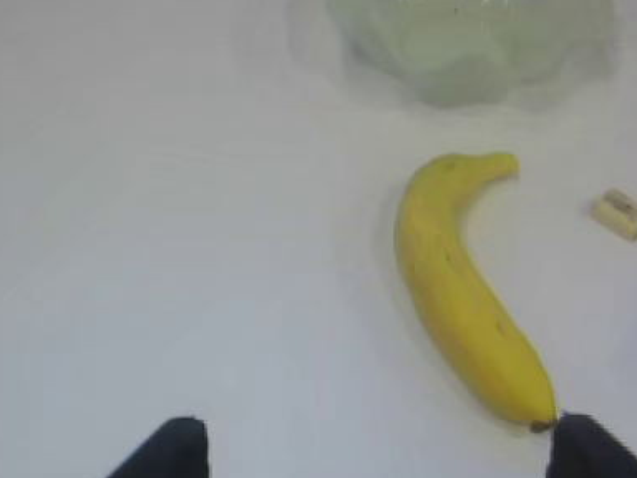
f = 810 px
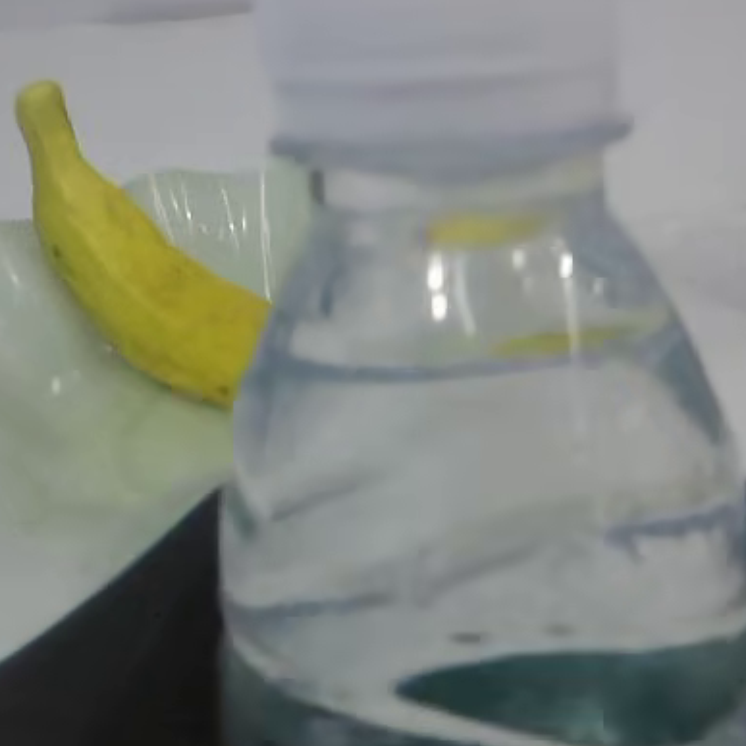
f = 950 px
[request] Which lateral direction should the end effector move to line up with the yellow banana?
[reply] left
